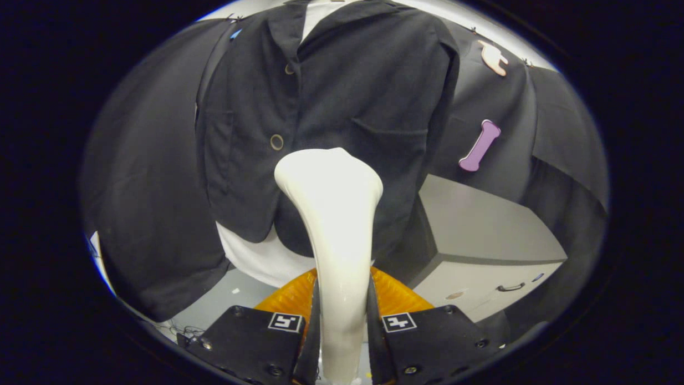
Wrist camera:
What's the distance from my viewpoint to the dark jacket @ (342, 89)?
195 millimeters
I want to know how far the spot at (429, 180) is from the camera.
408 millimeters
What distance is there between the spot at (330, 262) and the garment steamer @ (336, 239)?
19 millimeters
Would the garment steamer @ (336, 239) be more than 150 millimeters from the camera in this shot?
no
